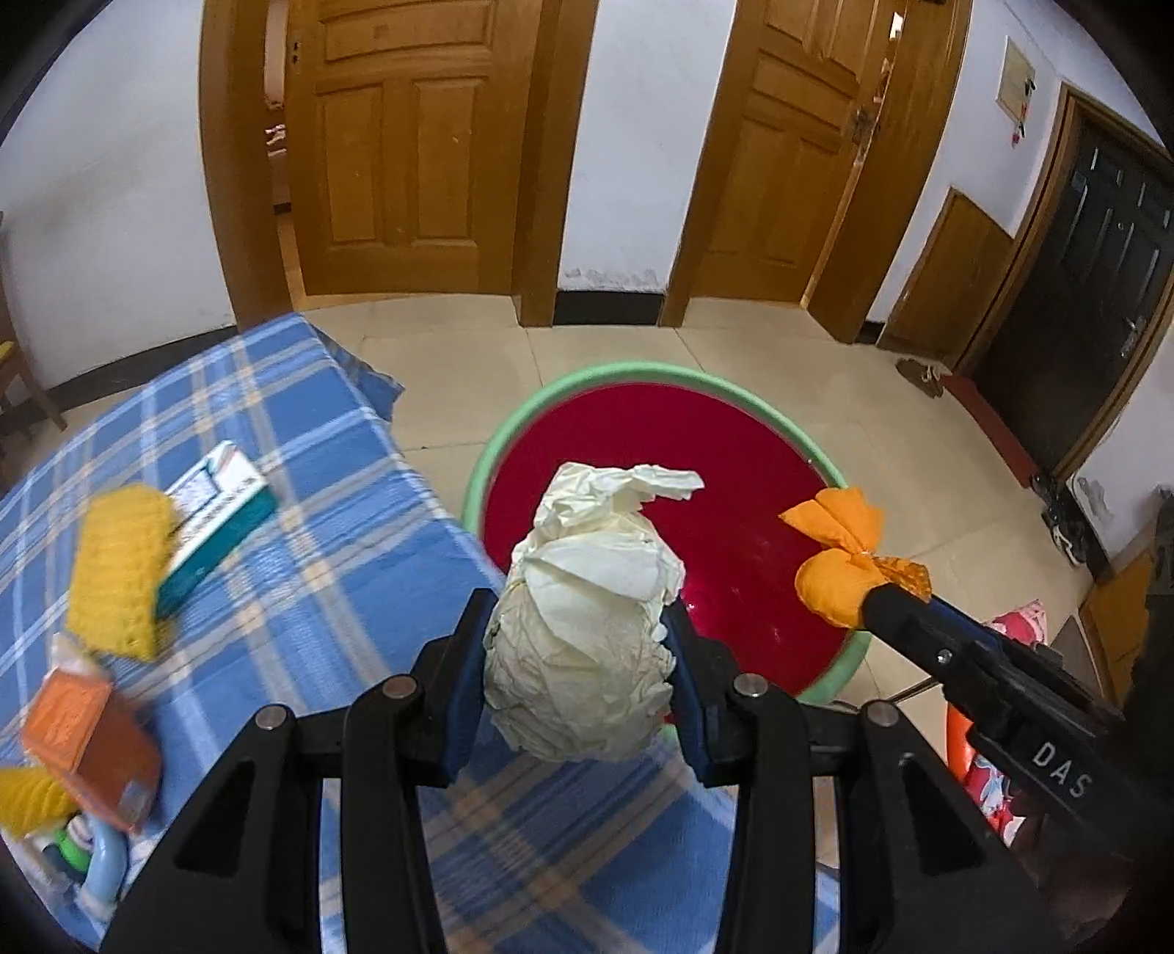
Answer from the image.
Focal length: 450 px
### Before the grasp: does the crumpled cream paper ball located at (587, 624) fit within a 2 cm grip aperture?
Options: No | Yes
No

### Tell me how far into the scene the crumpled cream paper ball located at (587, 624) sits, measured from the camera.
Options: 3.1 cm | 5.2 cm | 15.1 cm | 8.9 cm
8.9 cm

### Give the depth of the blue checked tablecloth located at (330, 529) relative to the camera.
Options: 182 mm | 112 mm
182 mm

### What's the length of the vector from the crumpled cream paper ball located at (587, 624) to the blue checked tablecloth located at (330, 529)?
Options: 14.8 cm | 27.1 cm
14.8 cm

